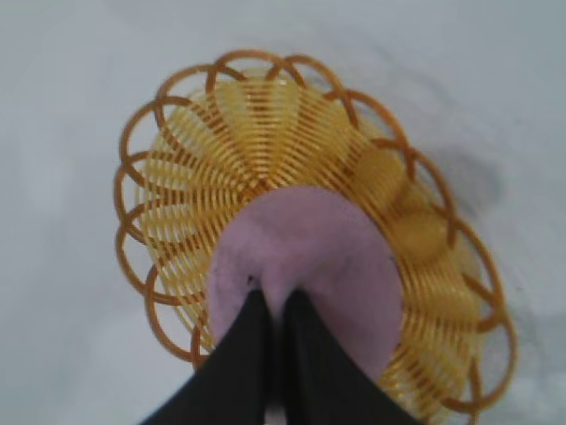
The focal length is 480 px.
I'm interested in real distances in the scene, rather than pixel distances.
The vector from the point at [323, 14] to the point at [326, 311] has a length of 14.9 cm.
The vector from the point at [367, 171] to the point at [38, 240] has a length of 17.8 cm.
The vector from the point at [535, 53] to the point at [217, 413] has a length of 19.2 cm.
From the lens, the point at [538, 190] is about 19.2 cm away.
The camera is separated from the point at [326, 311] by 11.7 cm.
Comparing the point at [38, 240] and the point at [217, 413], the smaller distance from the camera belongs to the point at [217, 413].
